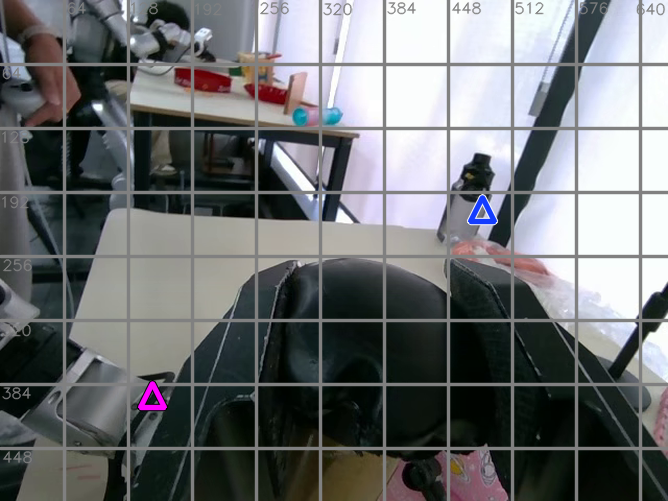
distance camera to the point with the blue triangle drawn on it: 833 millimeters
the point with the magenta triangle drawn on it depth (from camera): 297 millimeters
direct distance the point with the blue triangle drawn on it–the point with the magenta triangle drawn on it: 717 millimeters
